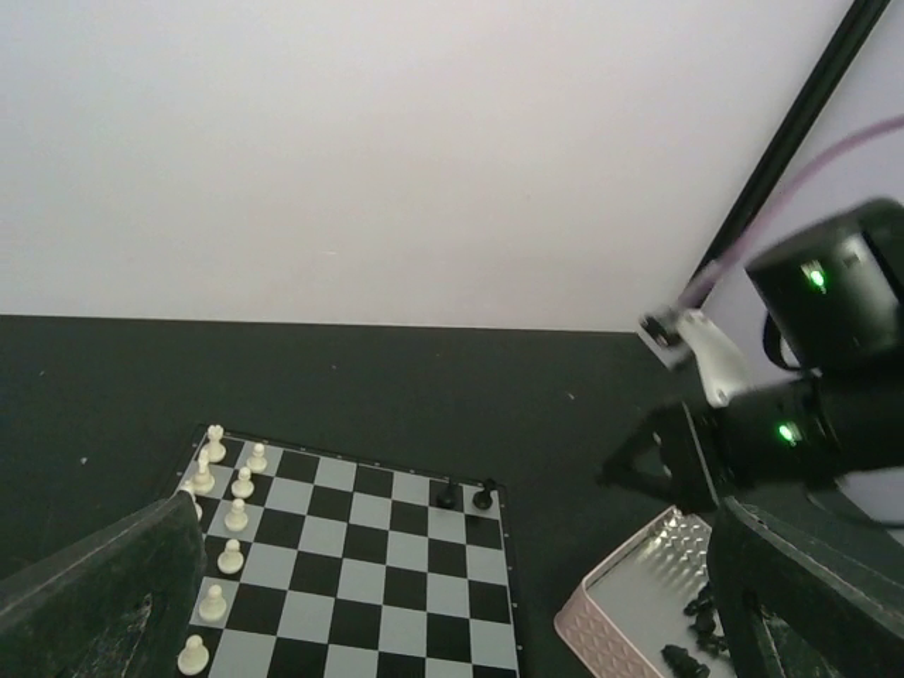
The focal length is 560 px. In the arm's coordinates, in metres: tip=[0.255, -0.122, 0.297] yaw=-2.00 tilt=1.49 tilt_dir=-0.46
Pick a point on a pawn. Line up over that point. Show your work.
Pawn: at (230, 561)
Spot straight below the gripper: below the picture
Gap right in the picture ≈ -0.076 m
Gap up in the picture ≈ 0.174 m
Picture right, in the arm's axes = (cos(yaw), sin(yaw)) = (cos(-2.00), sin(-2.00)) = (-0.416, -0.909)
Picture up, in the arm's axes = (-sin(yaw), cos(yaw)) = (0.909, -0.416)
Move = gap right × picture right + gap up × picture up = -0.076 × (-0.416, -0.909) + 0.174 × (0.909, -0.416) = (0.190, -0.003) m
Goal = tip + move = (0.255, -0.122) + (0.190, -0.003) = (0.445, -0.125) m
Length of the move = √(0.190² + (-0.003)²) = 0.190 m
Already lined up (within 0.02 m)? 0.190 ≥ 0.02, so no
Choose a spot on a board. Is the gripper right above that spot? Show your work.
Board: at (362, 582)
Spot straight below the gripper: below the picture
Gap right in the picture ≈ 0.013 m
Gap up in the picture ≈ 0.182 m
Picture right, in the arm's axes = (cos(yaw), sin(yaw)) = (cos(-2.00), sin(-2.00)) = (-0.416, -0.909)
Picture up, in the arm's axes = (-sin(yaw), cos(yaw)) = (0.909, -0.416)
Move = gap right × picture right + gap up × picture up = 0.013 × (-0.416, -0.909) + 0.182 × (0.909, -0.416) = (0.160, -0.088) m
Goal = tip + move = (0.255, -0.122) + (0.160, -0.088) = (0.415, -0.210) m
Length of the move = √(0.160² + (-0.088)²) = 0.183 m
Lined up (within 0.02 m)? 0.183 ≥ 0.02, so no
